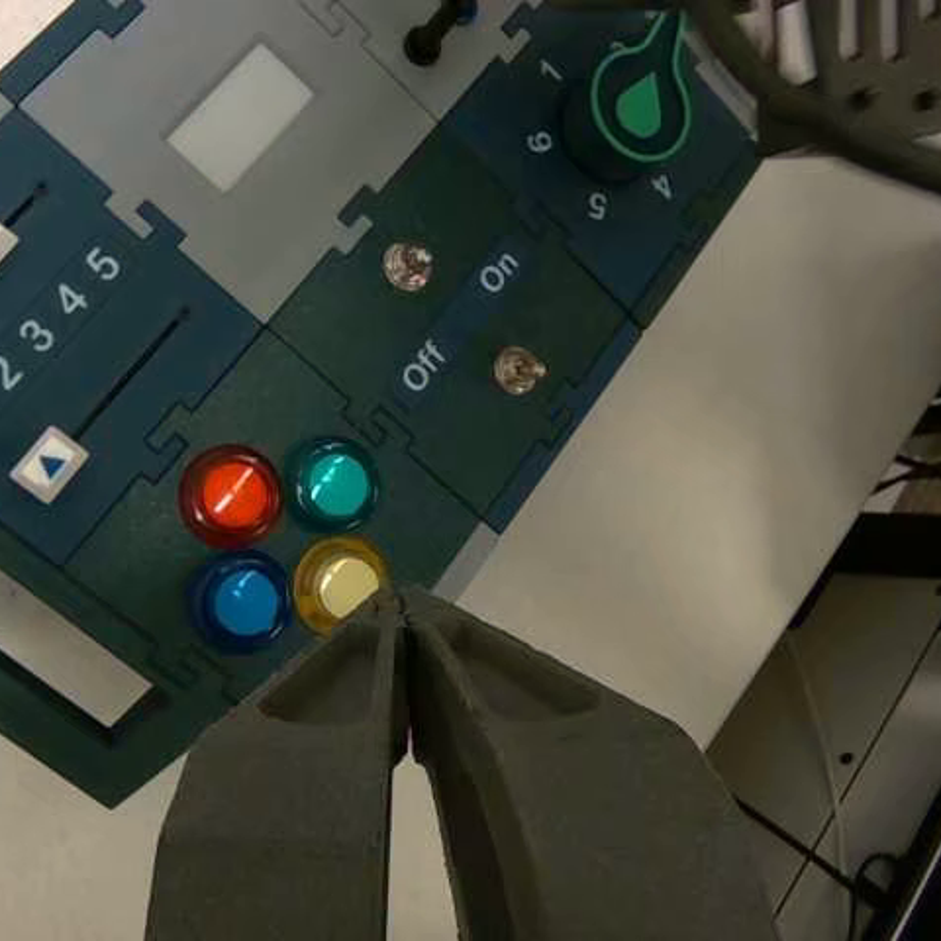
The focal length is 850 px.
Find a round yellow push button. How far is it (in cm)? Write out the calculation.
Pixel: (338, 583)
Edges: (297, 610), (370, 545)
Size in pixels = sqrt((370 - 297)^2 + (610 - 545)^2) = 98 px
True size: about 3.2 cm
Distance = focal length * true size / size in pixels = 850 * 3.2 / 98 = 27.8 cm
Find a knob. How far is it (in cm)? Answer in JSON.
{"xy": [634, 108], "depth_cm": 30.1}
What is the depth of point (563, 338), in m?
0.312
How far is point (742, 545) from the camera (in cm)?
44.3
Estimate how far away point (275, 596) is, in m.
0.265
